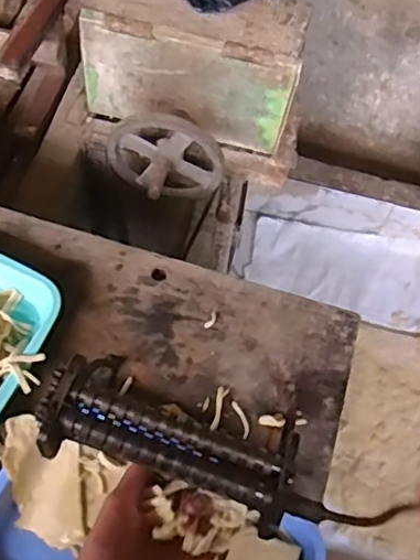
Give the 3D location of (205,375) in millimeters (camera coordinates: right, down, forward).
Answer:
(-5, 107, 726)

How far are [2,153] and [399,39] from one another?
1108 mm

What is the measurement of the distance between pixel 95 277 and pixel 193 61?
1.317 ft

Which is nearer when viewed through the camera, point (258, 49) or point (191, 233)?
point (258, 49)

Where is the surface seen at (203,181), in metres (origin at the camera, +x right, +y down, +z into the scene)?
(-0.011, -0.168, 1.057)

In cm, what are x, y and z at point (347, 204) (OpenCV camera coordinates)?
(37.1, -20.5, 169.5)

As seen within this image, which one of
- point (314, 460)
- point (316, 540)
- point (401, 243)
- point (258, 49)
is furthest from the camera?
point (401, 243)

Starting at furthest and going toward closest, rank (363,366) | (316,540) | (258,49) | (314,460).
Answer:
1. (363,366)
2. (258,49)
3. (314,460)
4. (316,540)

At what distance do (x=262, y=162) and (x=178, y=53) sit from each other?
0.817 ft

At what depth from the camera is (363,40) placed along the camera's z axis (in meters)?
1.719

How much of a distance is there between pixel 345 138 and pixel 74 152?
1.155 meters

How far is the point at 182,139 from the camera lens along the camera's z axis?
3.224ft

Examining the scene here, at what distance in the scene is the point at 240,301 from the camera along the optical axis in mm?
776

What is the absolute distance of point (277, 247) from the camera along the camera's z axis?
5.785ft

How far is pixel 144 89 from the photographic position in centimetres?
103.8

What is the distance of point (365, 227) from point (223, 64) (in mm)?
925

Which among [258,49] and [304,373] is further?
[258,49]

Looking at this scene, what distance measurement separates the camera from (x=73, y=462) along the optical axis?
2.104ft

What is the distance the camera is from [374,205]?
1.686 metres

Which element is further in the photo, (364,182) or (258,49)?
(364,182)

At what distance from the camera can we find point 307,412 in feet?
2.339

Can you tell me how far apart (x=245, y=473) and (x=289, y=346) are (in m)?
0.322

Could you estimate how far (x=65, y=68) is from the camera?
1354 mm
